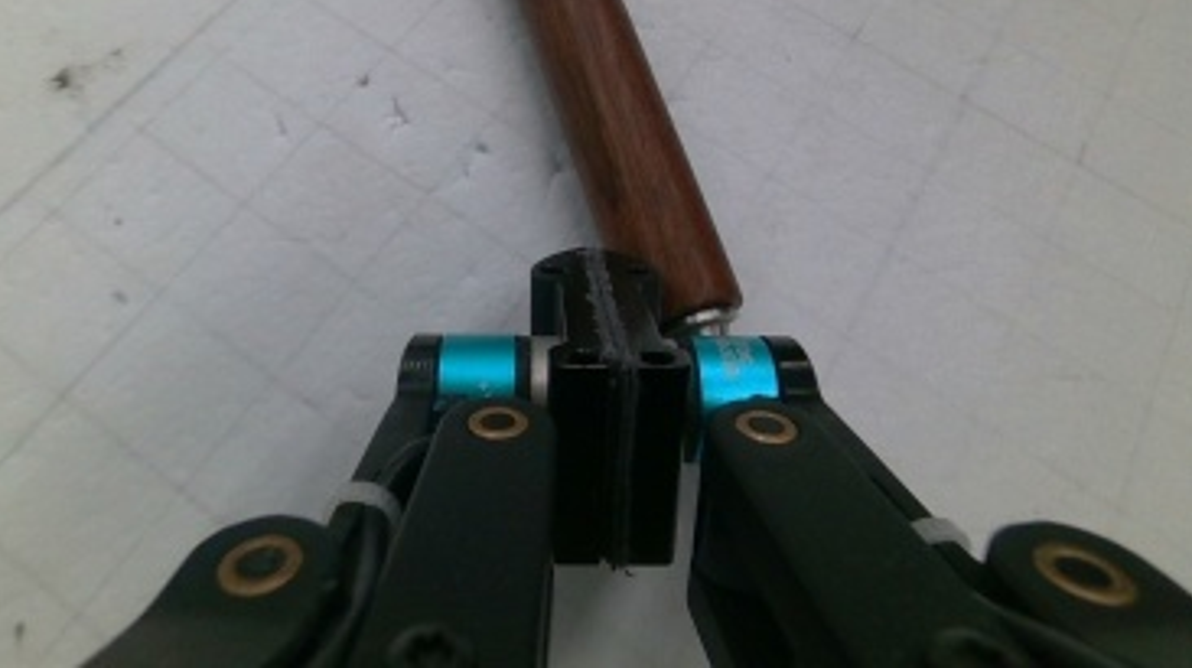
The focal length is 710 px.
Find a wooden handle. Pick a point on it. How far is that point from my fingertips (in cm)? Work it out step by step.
Where the fingertips would meet: pixel (581, 324), depth ≈ 11.4 cm
Wooden handle: pixel (649, 206), depth ≈ 9.3 cm
Forward = object depth − fingertip depth = 9.3 − 11.4 = -2.1 cm
Right of the fingertips ≈ 0.7 cm
Down from the fingertips ≈ -1.7 cm
Distance = √(forward² + right² + down²) = √((-2.1)² + 0.7² + (-1.7)²) = 2.8 cm
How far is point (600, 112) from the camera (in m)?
0.102
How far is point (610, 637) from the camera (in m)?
0.098
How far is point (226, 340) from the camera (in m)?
0.110
